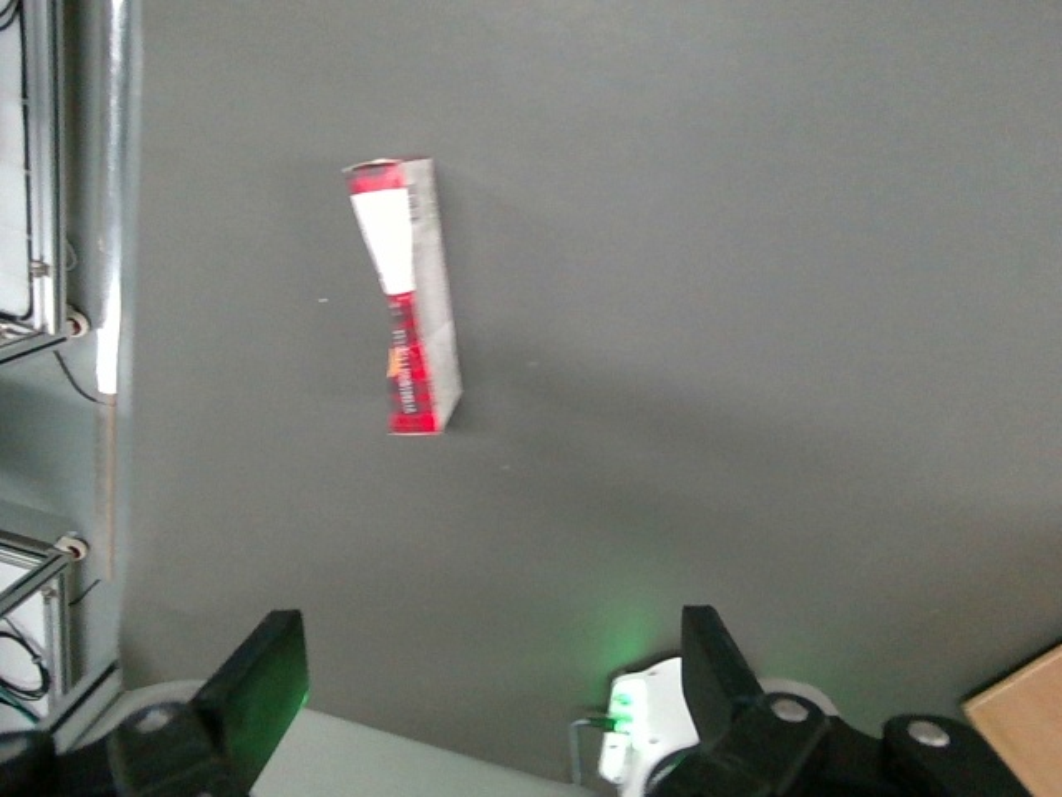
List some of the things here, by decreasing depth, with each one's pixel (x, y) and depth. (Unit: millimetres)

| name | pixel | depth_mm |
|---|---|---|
| metal frame | [47, 567] | 1666 |
| metal frame | [47, 228] | 1339 |
| red and white box | [394, 201] | 463 |

